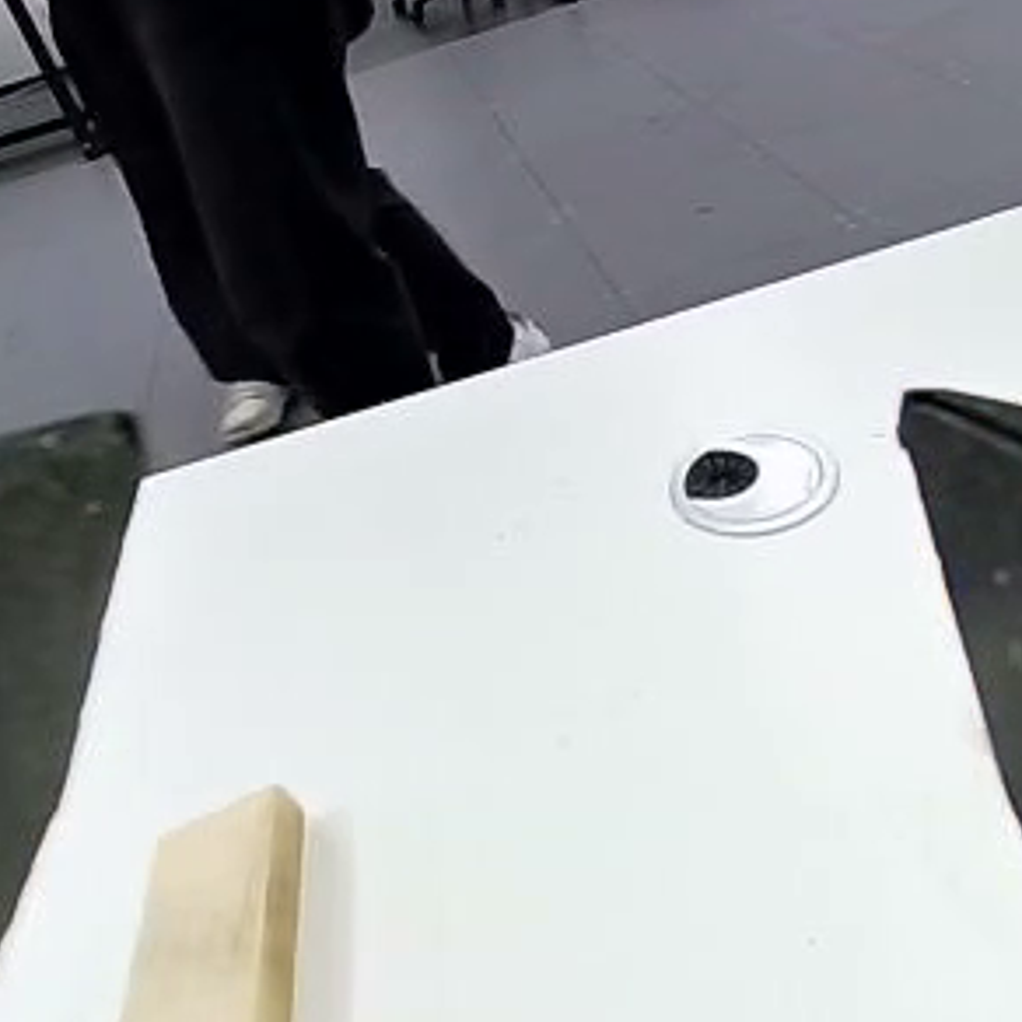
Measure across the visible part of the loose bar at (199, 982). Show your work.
Physical size ≈ 4.4 cm
Edge pixels: (132, 978), (293, 988)
Size in pixels = √((293 - 132)² + (988 - 978)²) = 161 px
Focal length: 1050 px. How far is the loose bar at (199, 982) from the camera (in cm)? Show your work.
Depth = focal length · physical size / size in pixels = 1050 · 4.4 / 161 = 28.7 cm
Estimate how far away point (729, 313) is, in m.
0.493
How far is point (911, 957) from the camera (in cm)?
24.2
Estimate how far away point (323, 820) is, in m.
0.314
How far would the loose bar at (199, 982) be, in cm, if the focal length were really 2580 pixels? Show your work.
Depth = focal length · physical size / size in pixels = 2580 · 4.4 / 161 = 70.5 cm
